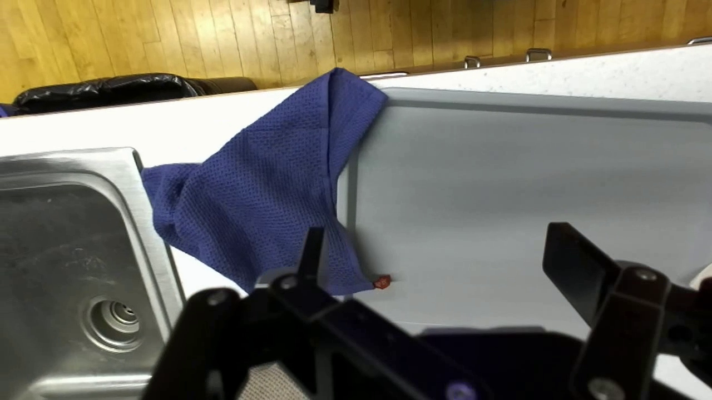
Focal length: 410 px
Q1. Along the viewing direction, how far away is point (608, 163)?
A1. ~16.6 inches

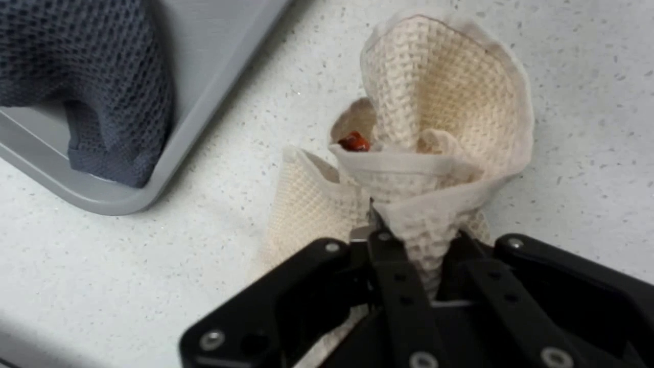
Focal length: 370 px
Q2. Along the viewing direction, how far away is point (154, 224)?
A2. ~11.4 inches

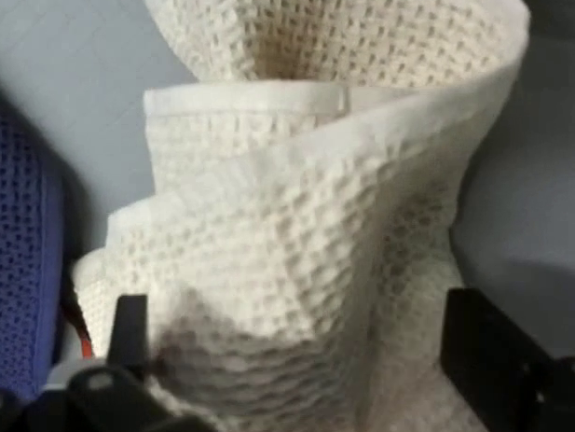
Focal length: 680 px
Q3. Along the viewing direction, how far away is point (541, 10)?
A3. ~7.3 inches

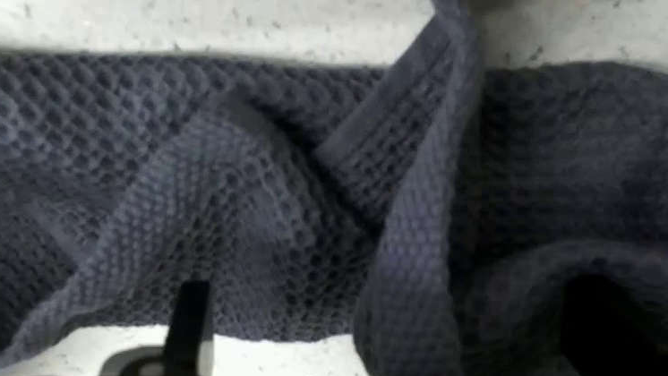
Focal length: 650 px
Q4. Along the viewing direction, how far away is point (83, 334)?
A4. ~9.2 inches

